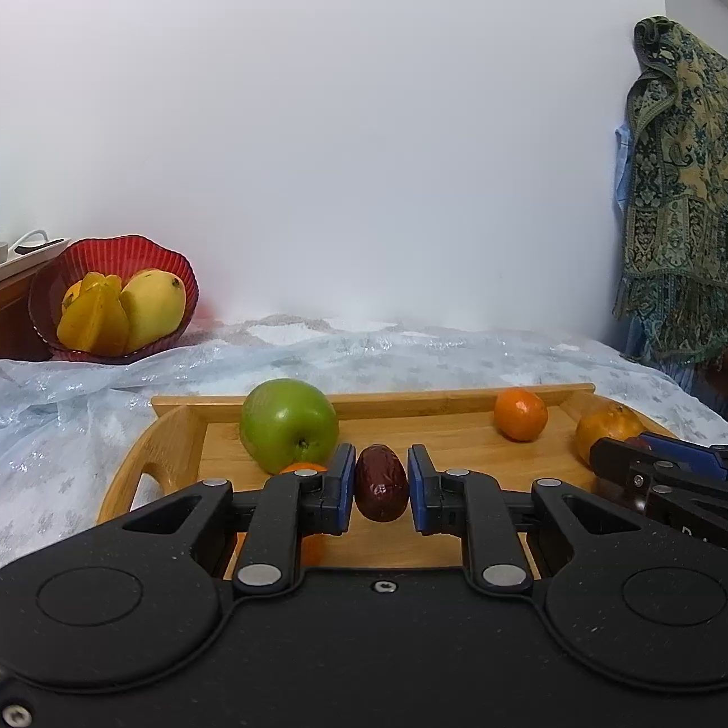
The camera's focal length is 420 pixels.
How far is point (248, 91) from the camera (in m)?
0.48
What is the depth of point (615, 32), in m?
0.51
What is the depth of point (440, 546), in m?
0.20
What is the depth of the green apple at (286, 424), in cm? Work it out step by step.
Actual size ≈ 5.7 cm
Opposite edges: (239, 433), (336, 415)
Size in the image = √((336 − 239)² + (433 − 415)²) = 99 px
Distance = focal length × actual size / size in the image = 420 × 5.7 / 99 = 24.2 cm
